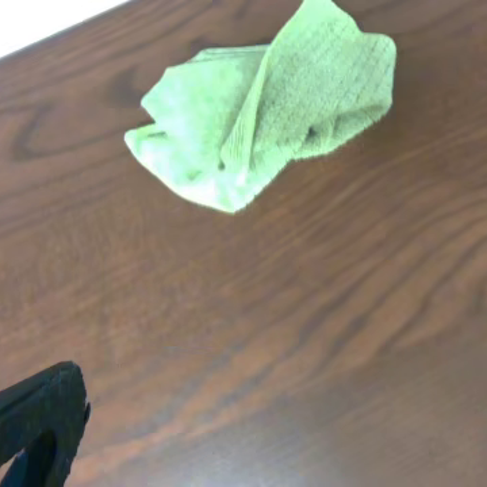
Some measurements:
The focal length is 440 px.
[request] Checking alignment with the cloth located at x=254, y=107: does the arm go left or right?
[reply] left
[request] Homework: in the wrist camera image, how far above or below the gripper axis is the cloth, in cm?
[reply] 3.3 centimeters up
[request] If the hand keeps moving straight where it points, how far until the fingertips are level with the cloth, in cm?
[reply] 21.4 centimeters
